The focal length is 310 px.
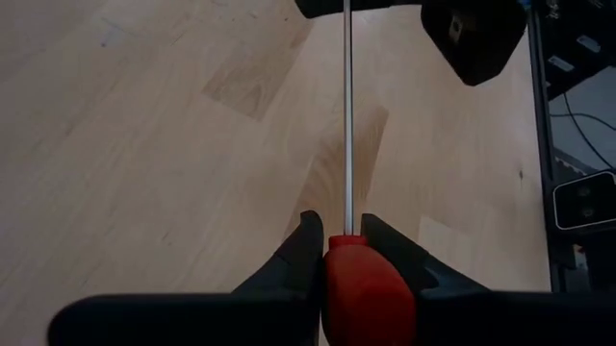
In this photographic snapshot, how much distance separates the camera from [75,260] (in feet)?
0.465

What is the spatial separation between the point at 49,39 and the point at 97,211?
0.114 metres

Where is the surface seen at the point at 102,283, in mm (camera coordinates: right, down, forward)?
(-95, 49, 141)

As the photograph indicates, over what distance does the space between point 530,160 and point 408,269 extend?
289mm

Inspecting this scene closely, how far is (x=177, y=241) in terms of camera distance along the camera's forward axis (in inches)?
6.28

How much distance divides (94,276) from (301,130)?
14.2 cm

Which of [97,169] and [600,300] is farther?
[97,169]

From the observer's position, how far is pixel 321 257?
75mm

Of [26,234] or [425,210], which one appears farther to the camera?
[425,210]

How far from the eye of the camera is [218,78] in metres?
0.211

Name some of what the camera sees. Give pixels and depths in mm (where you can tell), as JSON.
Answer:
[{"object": "shaft", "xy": [346, 114]}, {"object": "red handle", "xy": [364, 294], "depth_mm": 55}]

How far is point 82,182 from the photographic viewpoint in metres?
0.157

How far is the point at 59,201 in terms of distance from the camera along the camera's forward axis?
15.0cm

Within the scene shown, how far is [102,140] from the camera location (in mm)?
168

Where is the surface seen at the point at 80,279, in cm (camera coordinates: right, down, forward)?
(-10.4, 4.7, 13.9)

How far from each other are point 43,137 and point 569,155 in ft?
7.118

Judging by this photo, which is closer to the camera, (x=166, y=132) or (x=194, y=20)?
(x=166, y=132)

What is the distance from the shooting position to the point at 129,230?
0.154 meters
